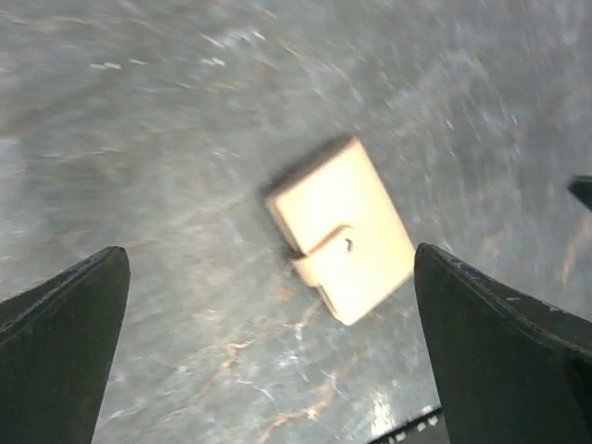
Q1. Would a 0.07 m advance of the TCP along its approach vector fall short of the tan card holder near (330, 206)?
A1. Yes

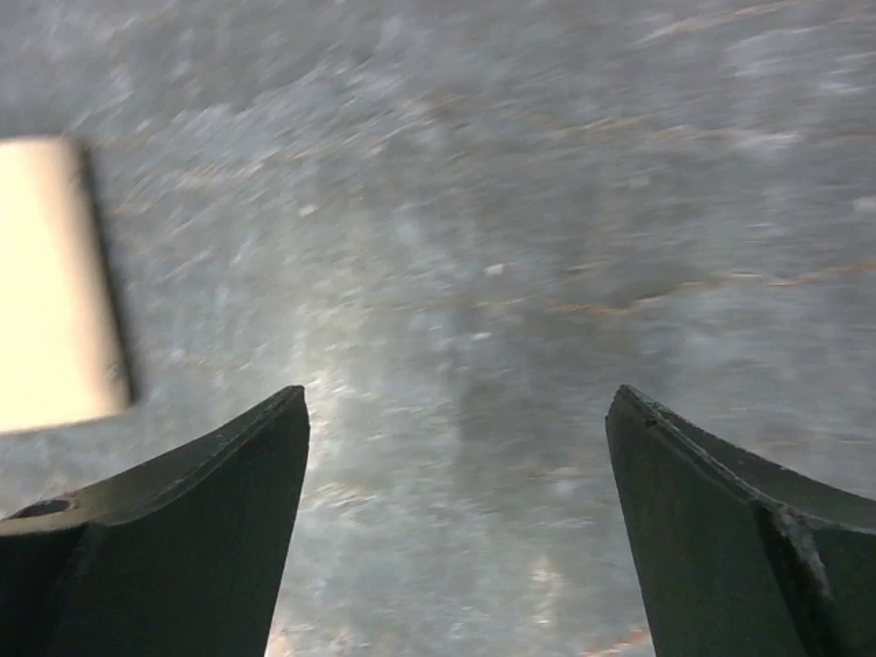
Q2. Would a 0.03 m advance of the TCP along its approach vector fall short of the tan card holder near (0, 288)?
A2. Yes

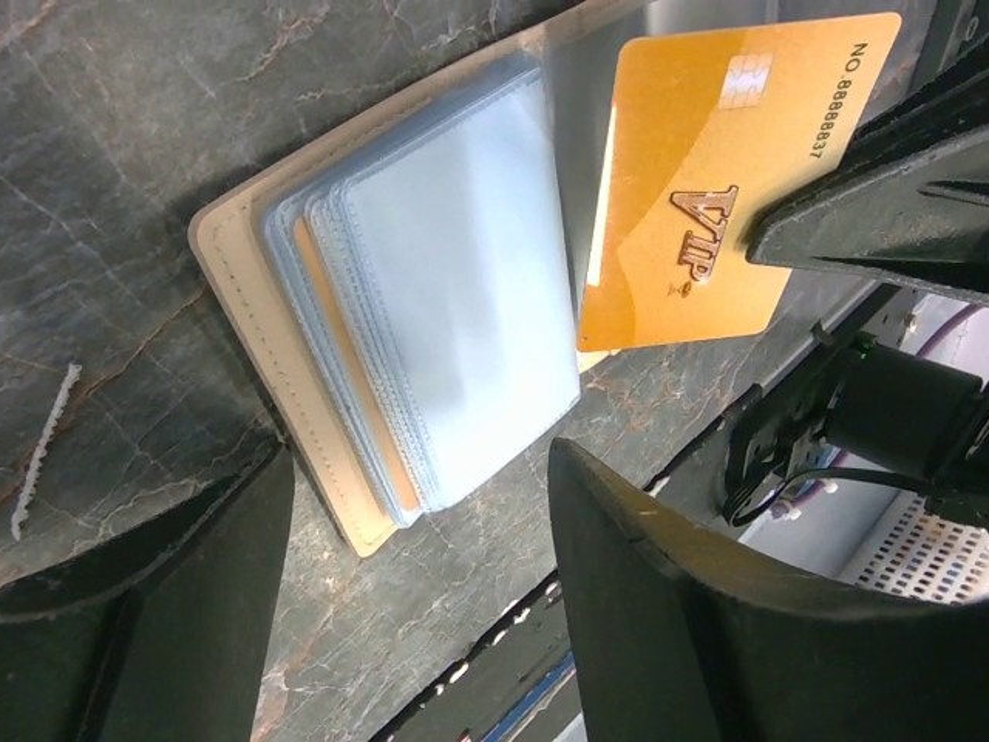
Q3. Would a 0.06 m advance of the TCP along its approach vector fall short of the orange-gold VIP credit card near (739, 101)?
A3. No

